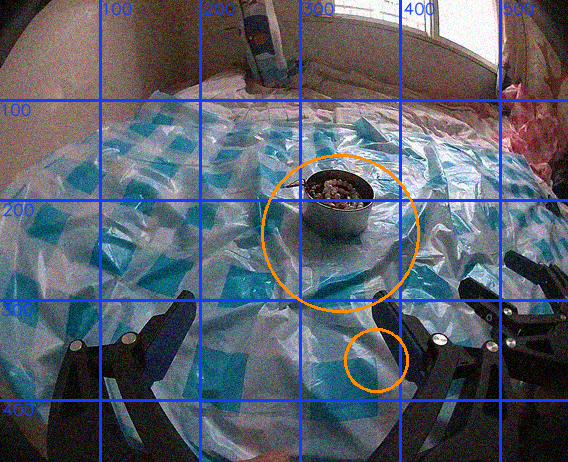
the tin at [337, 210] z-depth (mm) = 252
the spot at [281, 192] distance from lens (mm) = 339
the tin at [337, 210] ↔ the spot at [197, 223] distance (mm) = 189
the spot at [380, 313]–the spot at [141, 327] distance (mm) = 221
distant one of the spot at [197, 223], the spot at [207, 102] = spot at [207, 102]
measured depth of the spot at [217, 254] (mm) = 255
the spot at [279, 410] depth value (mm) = 132
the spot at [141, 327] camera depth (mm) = 178
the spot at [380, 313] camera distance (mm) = 102
